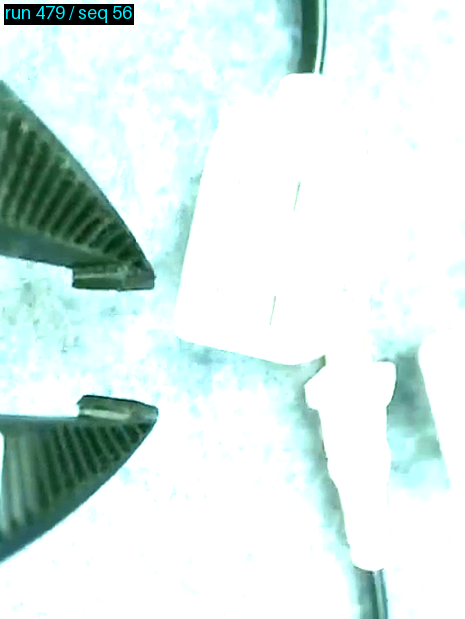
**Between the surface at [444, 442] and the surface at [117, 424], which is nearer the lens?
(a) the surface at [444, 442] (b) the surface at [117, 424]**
(a) the surface at [444, 442]

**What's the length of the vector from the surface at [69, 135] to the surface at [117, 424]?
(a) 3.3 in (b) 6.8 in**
(a) 3.3 in

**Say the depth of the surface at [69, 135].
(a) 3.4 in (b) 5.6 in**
(b) 5.6 in

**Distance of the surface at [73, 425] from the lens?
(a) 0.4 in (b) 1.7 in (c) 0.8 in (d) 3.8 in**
(d) 3.8 in

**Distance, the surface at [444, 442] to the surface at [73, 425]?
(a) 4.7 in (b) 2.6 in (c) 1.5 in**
(b) 2.6 in

